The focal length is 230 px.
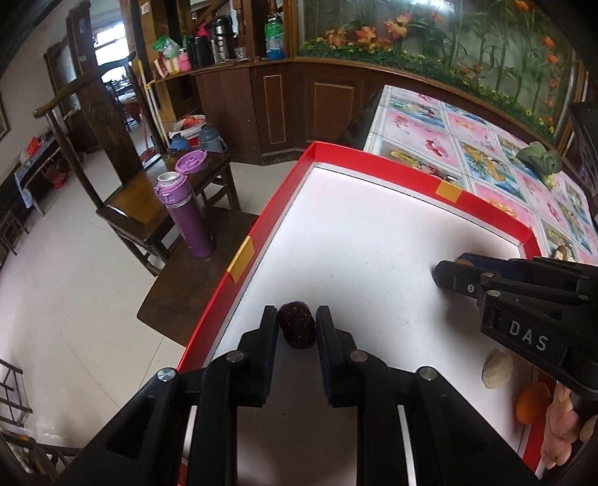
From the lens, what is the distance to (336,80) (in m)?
0.983

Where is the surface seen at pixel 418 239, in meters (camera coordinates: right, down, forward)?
(0.096, -0.011, 0.165)

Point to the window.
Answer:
(112, 49)

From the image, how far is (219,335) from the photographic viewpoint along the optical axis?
11.7 cm

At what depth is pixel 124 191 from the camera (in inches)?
25.78

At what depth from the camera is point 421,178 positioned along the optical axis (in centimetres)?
17.8

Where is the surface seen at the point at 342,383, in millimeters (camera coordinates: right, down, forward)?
(15, 43, 67)

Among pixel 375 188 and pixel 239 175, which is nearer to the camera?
pixel 375 188

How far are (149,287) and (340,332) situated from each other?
115.0 centimetres

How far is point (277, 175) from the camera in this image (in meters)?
1.403

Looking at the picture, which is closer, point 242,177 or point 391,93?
point 391,93

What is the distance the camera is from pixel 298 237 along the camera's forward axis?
162 millimetres

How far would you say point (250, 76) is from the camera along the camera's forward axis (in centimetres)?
97.2

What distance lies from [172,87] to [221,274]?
67.08 inches

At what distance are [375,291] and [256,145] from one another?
144.8 cm

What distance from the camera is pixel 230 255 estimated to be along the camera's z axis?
0.500 meters

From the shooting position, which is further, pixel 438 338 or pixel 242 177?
pixel 242 177

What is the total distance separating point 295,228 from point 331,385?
0.118m
